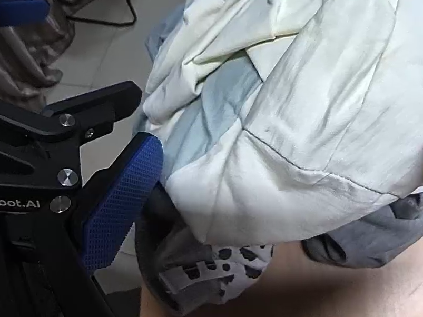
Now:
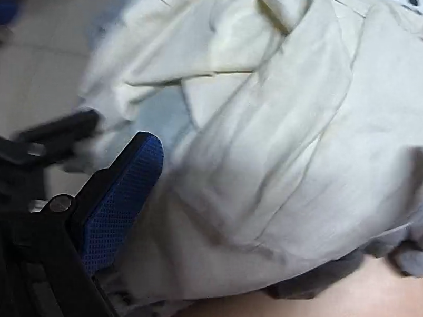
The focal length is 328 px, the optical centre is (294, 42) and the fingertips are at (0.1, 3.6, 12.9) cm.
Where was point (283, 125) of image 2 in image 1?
[341, 56]
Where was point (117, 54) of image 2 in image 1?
[180, 48]
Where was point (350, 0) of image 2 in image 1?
out of view
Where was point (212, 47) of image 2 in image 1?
[272, 16]
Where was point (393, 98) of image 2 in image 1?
out of view
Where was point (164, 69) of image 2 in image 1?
[229, 42]
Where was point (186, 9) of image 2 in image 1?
out of view
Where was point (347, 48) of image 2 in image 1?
out of view
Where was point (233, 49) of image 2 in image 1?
[290, 15]
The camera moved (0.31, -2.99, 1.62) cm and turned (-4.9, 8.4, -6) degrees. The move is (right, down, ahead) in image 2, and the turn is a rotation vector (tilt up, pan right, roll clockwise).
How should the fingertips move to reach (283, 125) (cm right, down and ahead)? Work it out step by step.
Match in image 1: (341, 56)
Lens distortion: small
Corrected for the turn = (341, 56) rotated by (4.9, -8.4, 6) degrees = (292, 30)
Disparity in y = 30 − 125 = -95 px
Pixels from centre = 30 − 42 = -12 px
Depth = (focal length × move down − pixels from centre × move ahead) ÷ disparity = (328 × (-2.99) − (-12) × 1.62) ÷ (-95) = (-980.72 − (-19.44)) ÷ (-95) = -961.28 ÷ (-95) = 10.1 cm
Right of the camera = (x − centre x) × depth ÷ focal length = (283 − 294) × 10.1 ÷ 328 = -0.3 cm
Down from the camera = (y − centre y) × depth ÷ focal length = (125 − 42) × 10.1 ÷ 328 = 2.6 cm
Offset = (right, down, depth) − fingertips = (-0.3, 2.6, 10.1) − (0.1, 3.6, 12.9) = (-0.4, -1.0, -2.8) cm
Would closing now pinch that exact spot? maybe
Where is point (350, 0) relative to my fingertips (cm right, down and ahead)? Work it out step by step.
Match in image 1: out of view, so can't triangulate
Depth by eye ≈ 14.7 cm
Right of the camera = (x − centre x) × depth ÷ focal length = (350 − 294) × 14.7 ÷ 328 = 2.5 cm
Down from the camera = (y − centre y) × depth ÷ focal length = (0 − 42) × 14.7 ÷ 328 = -1.9 cm
Offset = (right, down, depth) − fingertips = (2.5, -1.9, 14.7) − (0.1, 3.6, 12.9) = (2.4, -5.5, 1.8) cm
Would closing now pinch that exact spot? no
